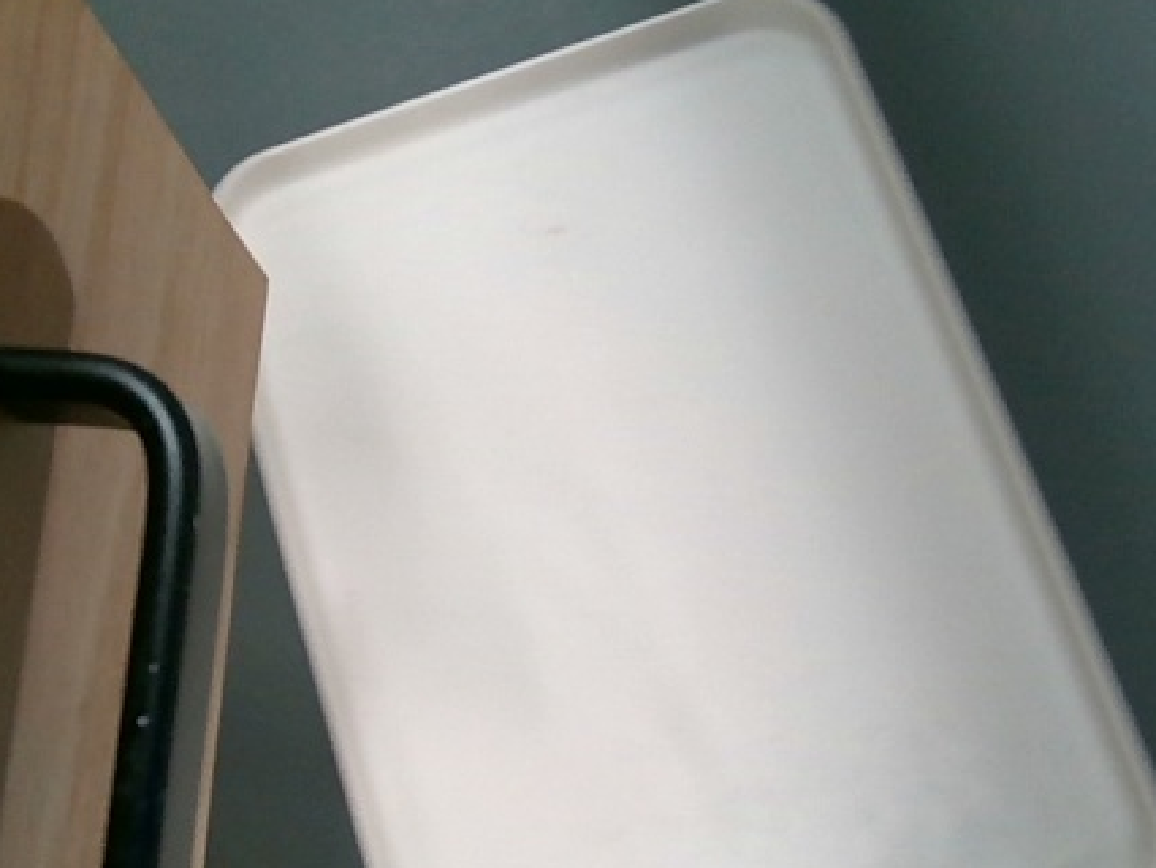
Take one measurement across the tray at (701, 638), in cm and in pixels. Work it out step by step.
Real size ≈ 28.0 cm
Edge pixels: (314, 655), (1010, 437)
Size in pixels = √((1010 − 314)² + (655 − 437)²) = 729 px
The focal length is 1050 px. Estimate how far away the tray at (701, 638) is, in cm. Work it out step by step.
Depth = focal length × real size / size in pixels = 1050 × 28.0 / 729 = 40.3 cm
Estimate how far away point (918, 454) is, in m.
0.399
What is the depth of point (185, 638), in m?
0.129
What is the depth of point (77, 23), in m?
0.172
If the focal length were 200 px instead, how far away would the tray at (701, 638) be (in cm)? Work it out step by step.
Depth = focal length × real size / size in pixels = 200 × 28.0 / 729 = 7.7 cm
